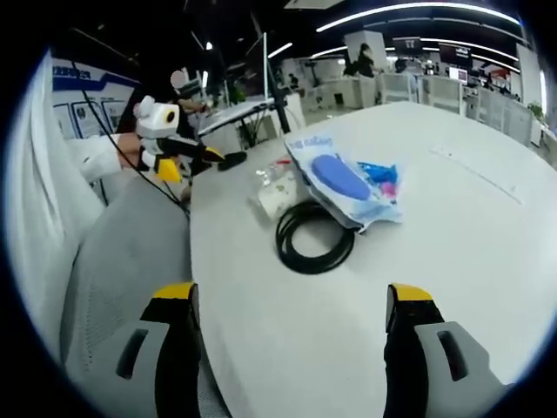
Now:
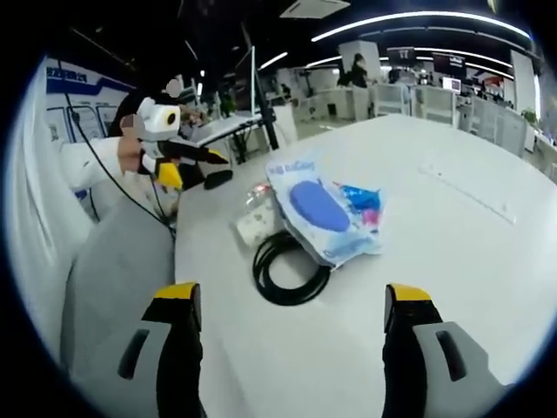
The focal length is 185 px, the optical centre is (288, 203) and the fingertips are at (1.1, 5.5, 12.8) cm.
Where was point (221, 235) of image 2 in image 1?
[239, 211]
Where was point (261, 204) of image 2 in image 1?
[282, 176]
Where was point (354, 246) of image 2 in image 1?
[377, 211]
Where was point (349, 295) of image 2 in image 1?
[374, 261]
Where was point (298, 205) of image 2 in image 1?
[320, 174]
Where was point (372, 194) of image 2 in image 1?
[388, 169]
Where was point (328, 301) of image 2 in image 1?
[354, 268]
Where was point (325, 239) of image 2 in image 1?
[349, 204]
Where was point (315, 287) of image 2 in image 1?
[340, 254]
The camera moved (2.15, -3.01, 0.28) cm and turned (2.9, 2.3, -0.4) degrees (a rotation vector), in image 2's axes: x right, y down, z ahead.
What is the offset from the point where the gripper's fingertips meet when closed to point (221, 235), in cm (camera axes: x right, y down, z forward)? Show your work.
Match in image 1: (239, 211)
Lens distortion: too large to triangulate
Depth ≈ 34.1 cm
Right of the camera ≈ -13.0 cm
Down from the camera ≈ 6.3 cm
Offset = (right, down, depth) - fingertips = (-13.0, 6.3, 34.1) - (1.1, 5.5, 12.8) = (-14.1, 0.8, 21.3) cm
Between the fingers? no
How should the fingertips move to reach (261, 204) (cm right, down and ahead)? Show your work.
Match in image 1: (282, 176)
Lens distortion: small
Without the rotation = (282, 176) rotated by (-2.9, -2.3, 0.4) degrees = (275, 185)
Parallax in y = 185 - 204 = -19 px
Pixels from centre = 185 - 203 = -18 px
Depth = (focal length × move down - pixels from centre × move ahead) / parallax = (185 × (-3.01) - (-18) × 0.28) / (-19) = (-556.85 - (-5.04)) / (-19) = -551.81 / (-19) = 29.0 cm
Right of the camera = (x - centre x) × depth / focal length = (261 - 288) × 29.0 / 185 = -4.2 cm
Down from the camera = (y - centre y) × depth / focal length = (204 - 203) × 29.0 / 185 = 0.2 cm
Offset = (right, down, depth) - fingertips = (-4.2, 0.2, 29.0) - (1.1, 5.5, 12.8) = (-5.3, -5.3, 16.2) cm
Between the fingers? no
